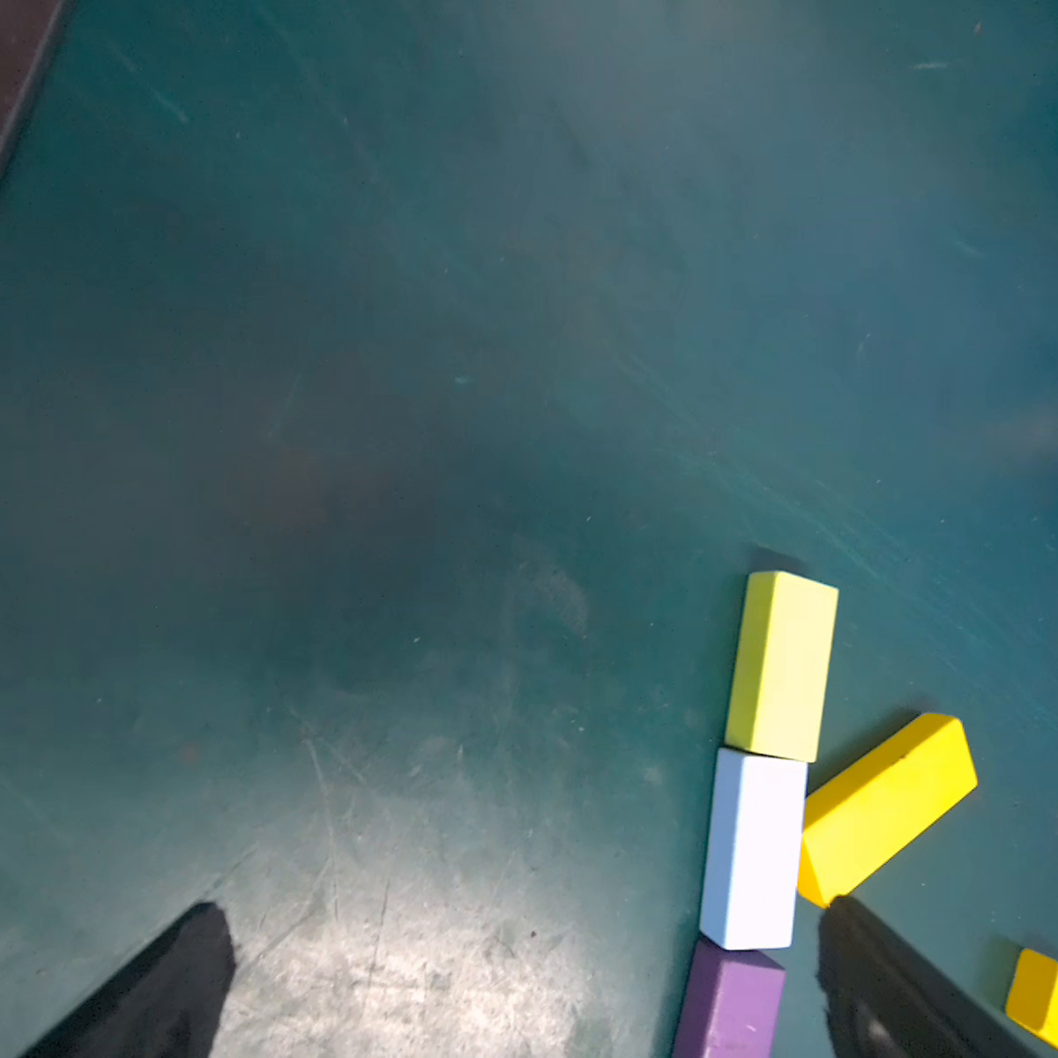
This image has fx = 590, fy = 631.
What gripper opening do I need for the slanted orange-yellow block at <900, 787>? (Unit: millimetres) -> 35
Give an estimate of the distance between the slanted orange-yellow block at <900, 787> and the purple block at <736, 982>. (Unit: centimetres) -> 9.4
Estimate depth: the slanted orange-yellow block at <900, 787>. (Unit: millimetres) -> 226
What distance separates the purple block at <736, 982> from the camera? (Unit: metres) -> 0.194
